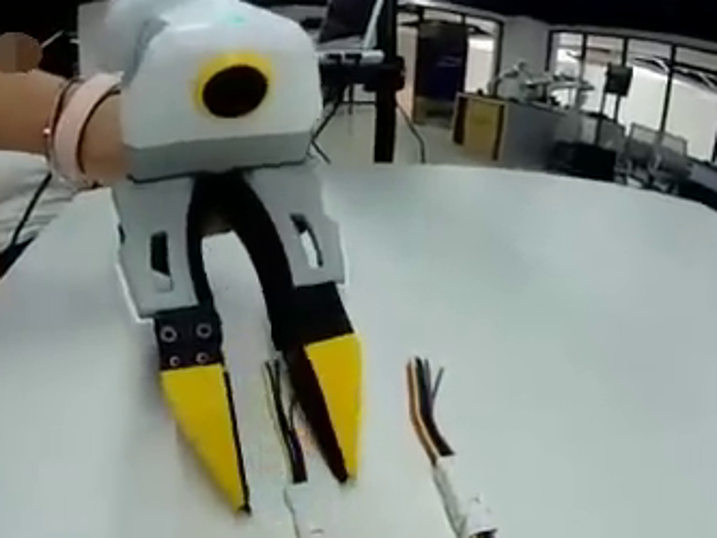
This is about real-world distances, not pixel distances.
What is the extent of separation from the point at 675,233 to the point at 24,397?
27.98 inches

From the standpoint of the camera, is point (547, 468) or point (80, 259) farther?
point (80, 259)

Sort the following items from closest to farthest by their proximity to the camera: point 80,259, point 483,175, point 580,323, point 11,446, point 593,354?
1. point 11,446
2. point 593,354
3. point 580,323
4. point 80,259
5. point 483,175

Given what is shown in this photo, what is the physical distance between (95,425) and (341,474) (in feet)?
0.35

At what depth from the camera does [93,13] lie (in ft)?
13.53

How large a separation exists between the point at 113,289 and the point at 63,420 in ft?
0.41

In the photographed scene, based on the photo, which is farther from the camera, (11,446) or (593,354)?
(593,354)

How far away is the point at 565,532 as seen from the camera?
0.417ft

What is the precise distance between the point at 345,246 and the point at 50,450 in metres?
0.24

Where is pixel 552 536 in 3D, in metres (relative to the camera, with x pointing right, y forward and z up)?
(0.069, 0.126, -0.087)

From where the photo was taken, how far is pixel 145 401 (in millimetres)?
174

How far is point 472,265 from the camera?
0.32 metres

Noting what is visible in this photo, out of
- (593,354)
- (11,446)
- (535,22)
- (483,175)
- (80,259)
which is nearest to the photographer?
(11,446)

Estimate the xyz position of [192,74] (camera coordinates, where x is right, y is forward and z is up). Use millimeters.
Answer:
(-52, 134, 67)

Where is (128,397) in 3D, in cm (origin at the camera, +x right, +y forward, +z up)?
(-10.1, 17.6, -5.3)

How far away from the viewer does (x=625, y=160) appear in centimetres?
391.9

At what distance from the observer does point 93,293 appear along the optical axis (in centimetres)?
26.1

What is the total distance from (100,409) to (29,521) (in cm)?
6.2

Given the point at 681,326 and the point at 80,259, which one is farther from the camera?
the point at 80,259

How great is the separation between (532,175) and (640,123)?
4.80m

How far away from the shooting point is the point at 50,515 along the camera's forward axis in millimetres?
115

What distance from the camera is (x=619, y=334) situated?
0.833 ft

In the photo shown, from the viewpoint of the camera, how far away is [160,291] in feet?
0.49
